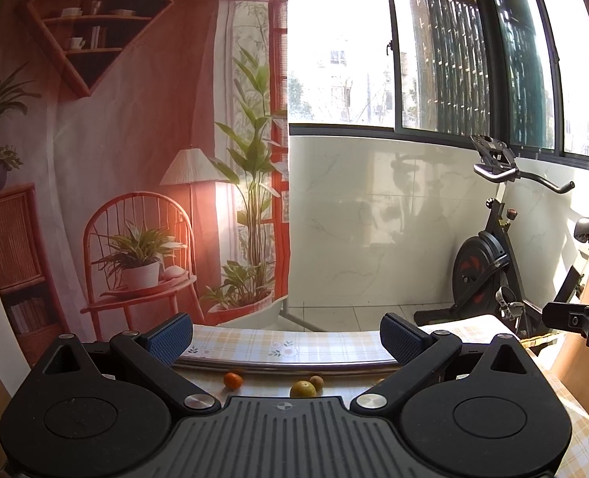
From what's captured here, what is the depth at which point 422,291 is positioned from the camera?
65.89 inches

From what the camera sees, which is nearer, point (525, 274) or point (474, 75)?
point (525, 274)

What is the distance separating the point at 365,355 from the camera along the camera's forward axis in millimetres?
597

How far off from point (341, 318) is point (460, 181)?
105.1cm

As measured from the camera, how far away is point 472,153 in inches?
55.20

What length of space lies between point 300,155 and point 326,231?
430 mm

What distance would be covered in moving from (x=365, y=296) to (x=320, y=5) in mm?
1797

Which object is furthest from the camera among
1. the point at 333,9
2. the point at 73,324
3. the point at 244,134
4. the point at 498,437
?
the point at 333,9

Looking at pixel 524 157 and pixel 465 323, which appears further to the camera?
pixel 524 157

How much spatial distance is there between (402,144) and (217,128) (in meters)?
0.962

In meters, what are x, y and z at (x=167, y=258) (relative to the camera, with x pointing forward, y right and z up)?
(0.969, -0.451, -0.066)

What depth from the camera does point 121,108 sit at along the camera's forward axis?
728 mm

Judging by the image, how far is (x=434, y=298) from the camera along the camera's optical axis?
1677mm

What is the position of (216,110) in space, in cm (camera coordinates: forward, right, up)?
(97.0, -28.3, 47.4)

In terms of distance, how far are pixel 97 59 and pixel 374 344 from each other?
1.125 metres

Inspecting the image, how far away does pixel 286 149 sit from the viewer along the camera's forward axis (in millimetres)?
1261

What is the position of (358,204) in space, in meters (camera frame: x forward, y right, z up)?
(1.534, 0.344, 0.182)

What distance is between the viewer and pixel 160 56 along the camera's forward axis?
2.486 feet

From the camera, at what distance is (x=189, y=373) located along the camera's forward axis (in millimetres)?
520

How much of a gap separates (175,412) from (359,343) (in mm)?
646

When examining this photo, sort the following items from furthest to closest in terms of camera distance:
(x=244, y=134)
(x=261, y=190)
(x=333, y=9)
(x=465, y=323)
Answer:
(x=333, y=9)
(x=261, y=190)
(x=244, y=134)
(x=465, y=323)

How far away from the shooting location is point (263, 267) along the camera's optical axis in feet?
4.258

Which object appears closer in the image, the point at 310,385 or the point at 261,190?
the point at 310,385
